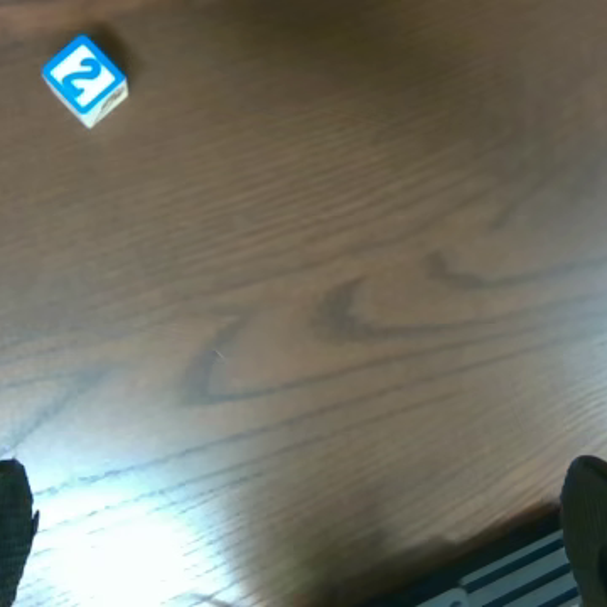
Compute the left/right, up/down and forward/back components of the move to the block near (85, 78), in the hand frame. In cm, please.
10.2cm to the left, 6.0cm up and 21.9cm forward, relative to the hand.

